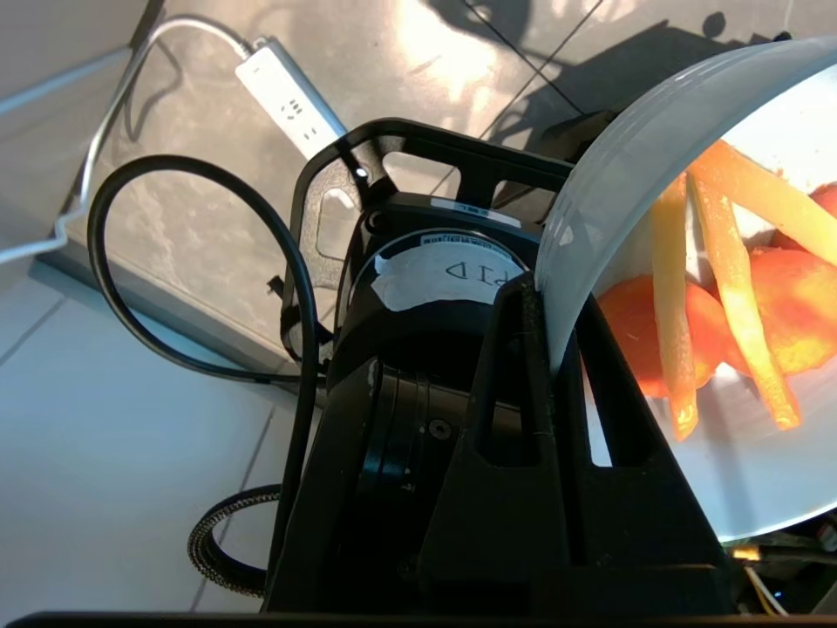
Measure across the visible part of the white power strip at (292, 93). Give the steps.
Real size ≈ 6.4 cm
Edges: (268, 113), (309, 81)
Size in pixels = √((309 - 268)² + (113 - 81)²) = 52 px
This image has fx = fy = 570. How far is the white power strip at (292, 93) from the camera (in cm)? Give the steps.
Distance = focal length × real size / size in pixels = 570 × 6.4 / 52 = 70.2 cm
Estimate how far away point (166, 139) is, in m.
0.753
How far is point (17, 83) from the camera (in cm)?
43.8
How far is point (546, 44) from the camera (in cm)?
67.6
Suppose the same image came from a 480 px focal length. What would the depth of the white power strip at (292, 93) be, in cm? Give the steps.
Distance = focal length × real size / size in pixels = 480 × 6.4 / 52 = 59.1 cm
